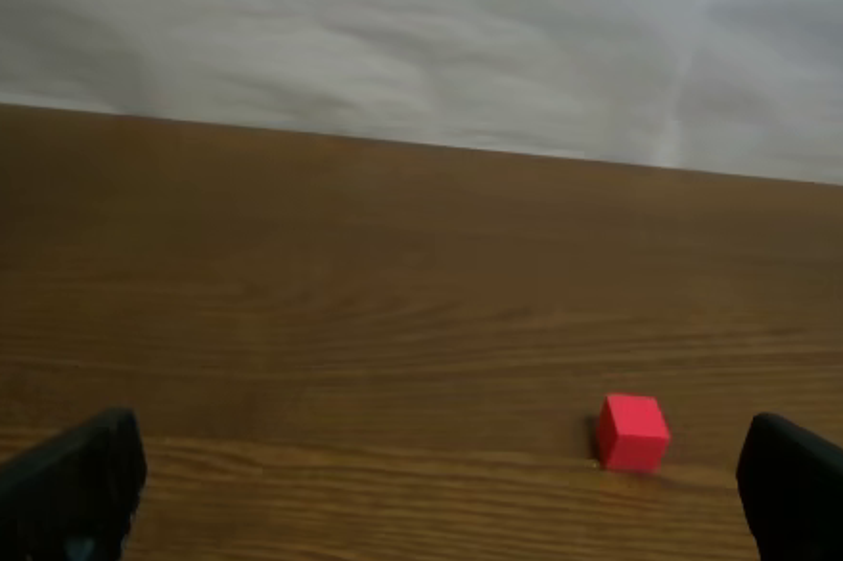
- width (the red cube at (631, 429)): 0.035m
